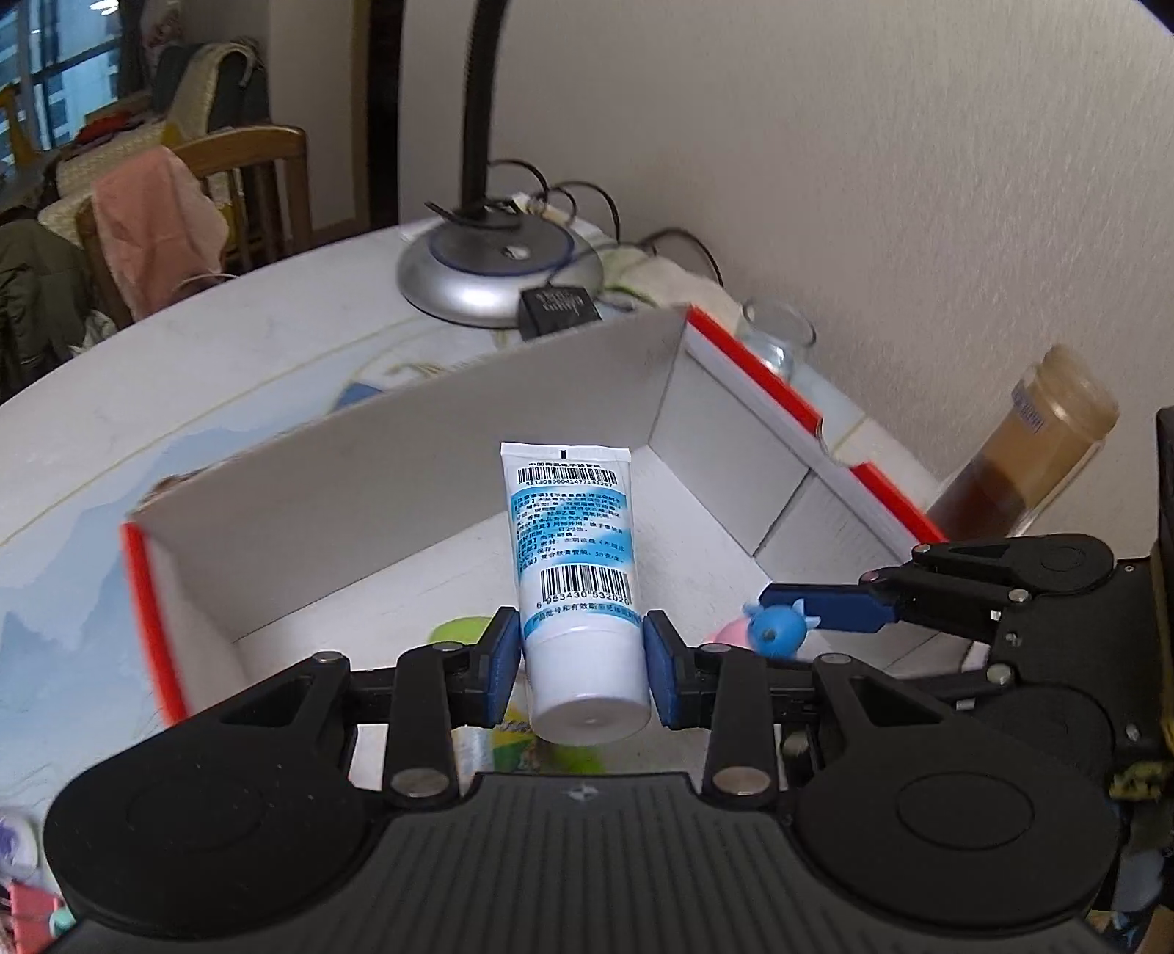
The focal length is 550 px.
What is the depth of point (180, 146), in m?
0.623
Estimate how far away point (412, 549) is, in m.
0.275
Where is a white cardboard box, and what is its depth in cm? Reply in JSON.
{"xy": [356, 531], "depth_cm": 23.9}
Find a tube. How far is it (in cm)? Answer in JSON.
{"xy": [569, 494], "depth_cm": 16.8}
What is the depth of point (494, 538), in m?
0.293
